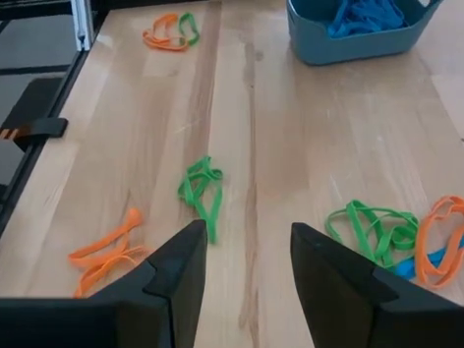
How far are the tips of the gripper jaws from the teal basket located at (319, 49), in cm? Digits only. 30.0
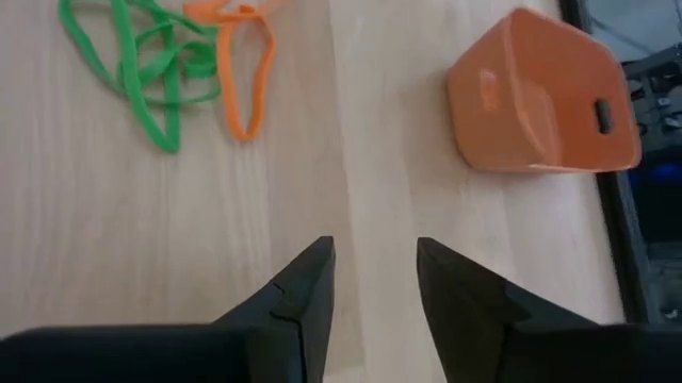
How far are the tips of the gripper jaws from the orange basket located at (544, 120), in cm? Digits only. 28.2
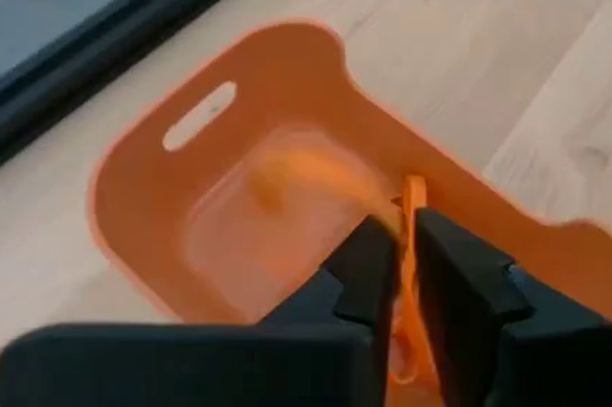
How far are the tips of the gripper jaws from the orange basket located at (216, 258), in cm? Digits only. 9.7
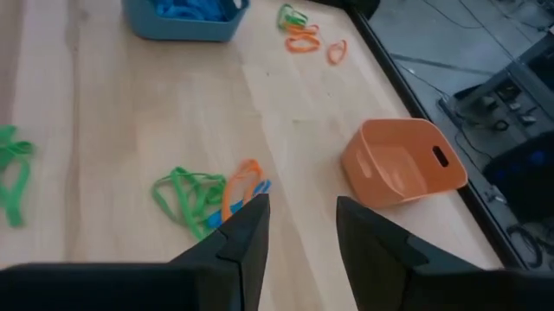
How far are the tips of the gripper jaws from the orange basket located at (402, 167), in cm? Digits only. 34.2
